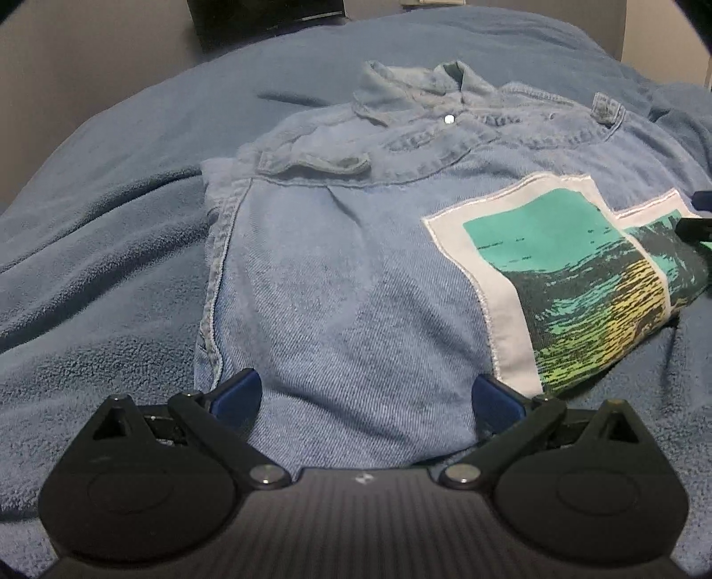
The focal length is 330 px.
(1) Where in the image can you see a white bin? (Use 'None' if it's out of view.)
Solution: None
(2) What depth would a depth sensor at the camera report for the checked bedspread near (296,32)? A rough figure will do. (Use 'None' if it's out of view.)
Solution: None
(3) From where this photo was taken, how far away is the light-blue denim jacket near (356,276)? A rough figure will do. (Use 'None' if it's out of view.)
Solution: 181 mm
